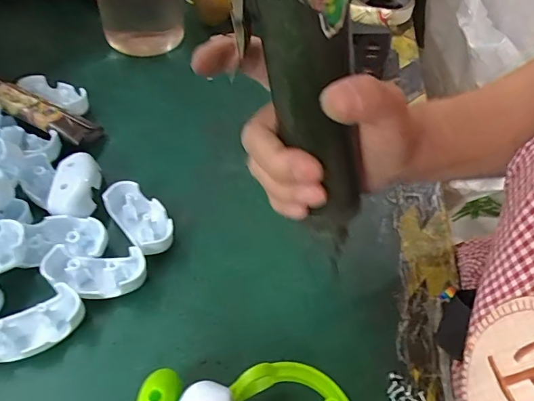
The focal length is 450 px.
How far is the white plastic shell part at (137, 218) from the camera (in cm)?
34.7
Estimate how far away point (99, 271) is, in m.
0.304
